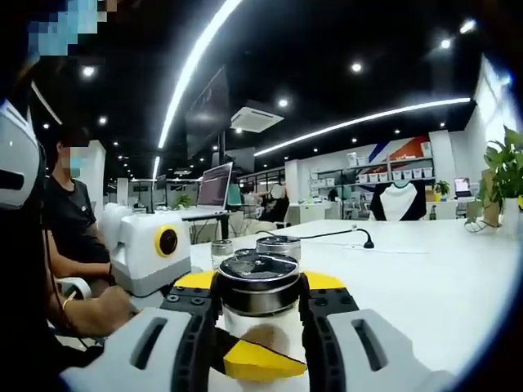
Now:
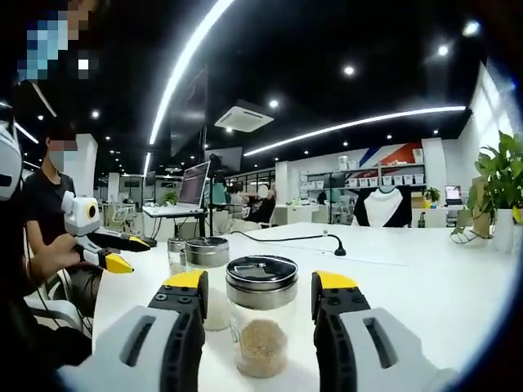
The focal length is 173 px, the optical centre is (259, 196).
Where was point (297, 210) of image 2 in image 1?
[310, 208]
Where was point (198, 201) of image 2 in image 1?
[221, 202]
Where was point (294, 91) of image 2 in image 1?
[302, 89]
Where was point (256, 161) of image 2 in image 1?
[266, 161]
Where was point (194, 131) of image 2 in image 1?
[212, 132]
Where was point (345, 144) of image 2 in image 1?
[354, 140]
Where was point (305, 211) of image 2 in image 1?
[317, 208]
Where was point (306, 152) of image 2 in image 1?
[315, 150]
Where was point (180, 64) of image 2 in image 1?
[188, 67]
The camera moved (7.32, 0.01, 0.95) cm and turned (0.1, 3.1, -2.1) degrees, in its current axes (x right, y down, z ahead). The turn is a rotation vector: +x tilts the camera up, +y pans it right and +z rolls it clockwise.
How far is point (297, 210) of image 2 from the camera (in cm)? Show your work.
Match in image 1: (310, 208)
Lens distortion: small
Corrected for the turn = (310, 208) rotated by (-0.1, -3.1, 2.1) degrees = (300, 210)
Disparity in x = 300 - 297 = 3 px, too small to triangulate
Estimated depth ~ 361.3 cm
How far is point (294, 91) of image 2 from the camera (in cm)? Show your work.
Match in image 1: (302, 89)
Lens distortion: too large to triangulate
Estimated depth ~ 267.3 cm
